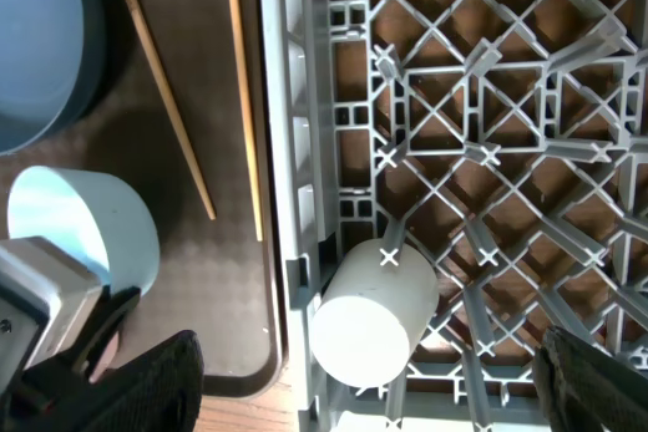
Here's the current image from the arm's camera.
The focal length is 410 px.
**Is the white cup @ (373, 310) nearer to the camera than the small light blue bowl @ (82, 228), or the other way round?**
the white cup

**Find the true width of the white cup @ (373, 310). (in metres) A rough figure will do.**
0.06 metres

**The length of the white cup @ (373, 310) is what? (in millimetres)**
99 millimetres

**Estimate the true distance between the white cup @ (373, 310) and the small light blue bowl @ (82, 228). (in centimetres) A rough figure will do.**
20 centimetres

